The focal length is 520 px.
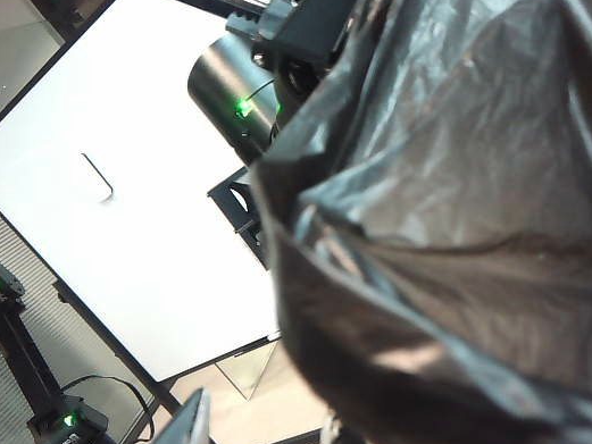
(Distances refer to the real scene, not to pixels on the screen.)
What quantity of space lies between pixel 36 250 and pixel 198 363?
554 mm

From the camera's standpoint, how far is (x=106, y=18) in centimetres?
112.2

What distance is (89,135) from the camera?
1265 millimetres

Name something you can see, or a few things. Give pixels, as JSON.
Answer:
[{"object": "black garbage bag", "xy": [476, 192]}]

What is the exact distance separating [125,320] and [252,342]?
39.0 centimetres

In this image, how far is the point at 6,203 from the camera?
4.759 feet

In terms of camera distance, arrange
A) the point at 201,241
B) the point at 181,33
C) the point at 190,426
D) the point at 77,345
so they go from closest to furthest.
1. the point at 190,426
2. the point at 181,33
3. the point at 201,241
4. the point at 77,345

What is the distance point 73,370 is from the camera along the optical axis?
2.702 metres

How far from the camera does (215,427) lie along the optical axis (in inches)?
101.02

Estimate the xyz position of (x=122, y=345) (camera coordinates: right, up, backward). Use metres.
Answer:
(-0.499, -0.355, -1.526)

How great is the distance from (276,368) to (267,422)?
37.6 centimetres

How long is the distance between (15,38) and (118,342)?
200.2 centimetres

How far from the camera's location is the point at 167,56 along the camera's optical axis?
1105mm

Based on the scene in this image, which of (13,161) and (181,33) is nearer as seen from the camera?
(181,33)

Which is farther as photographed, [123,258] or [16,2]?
[16,2]

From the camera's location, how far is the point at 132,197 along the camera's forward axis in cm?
129.5

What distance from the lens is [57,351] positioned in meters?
2.669

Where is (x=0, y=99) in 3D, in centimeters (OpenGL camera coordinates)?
(-146.3, 61.0, -260.1)
